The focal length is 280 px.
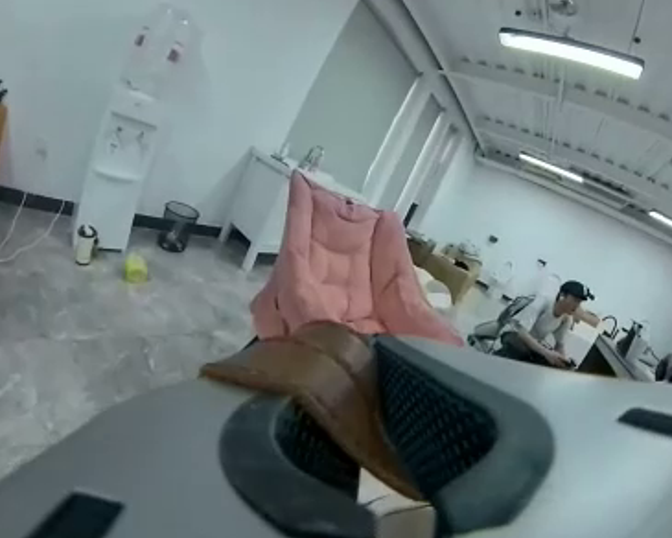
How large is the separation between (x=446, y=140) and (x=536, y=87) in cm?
199.2

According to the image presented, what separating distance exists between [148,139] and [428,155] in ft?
12.484

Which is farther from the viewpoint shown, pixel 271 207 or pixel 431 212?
pixel 431 212

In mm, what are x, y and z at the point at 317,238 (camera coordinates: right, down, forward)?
(-73, -116, 1085)

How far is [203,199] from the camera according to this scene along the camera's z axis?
6.263 ft

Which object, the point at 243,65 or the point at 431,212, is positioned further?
the point at 431,212

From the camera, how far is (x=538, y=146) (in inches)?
131.96

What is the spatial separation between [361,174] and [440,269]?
5.213 ft

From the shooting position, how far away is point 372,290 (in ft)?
3.975

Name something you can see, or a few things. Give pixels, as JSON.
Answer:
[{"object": "brown backpack strap", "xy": [313, 369]}]

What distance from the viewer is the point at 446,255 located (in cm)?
361.0

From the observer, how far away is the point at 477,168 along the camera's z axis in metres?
4.448

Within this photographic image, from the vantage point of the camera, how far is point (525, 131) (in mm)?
3439

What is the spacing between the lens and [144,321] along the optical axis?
1.126 m

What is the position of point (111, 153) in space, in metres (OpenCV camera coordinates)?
(-1.098, -0.483, 1.079)

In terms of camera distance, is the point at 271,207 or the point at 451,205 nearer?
the point at 271,207

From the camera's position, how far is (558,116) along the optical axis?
99.84 inches

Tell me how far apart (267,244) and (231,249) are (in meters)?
0.355
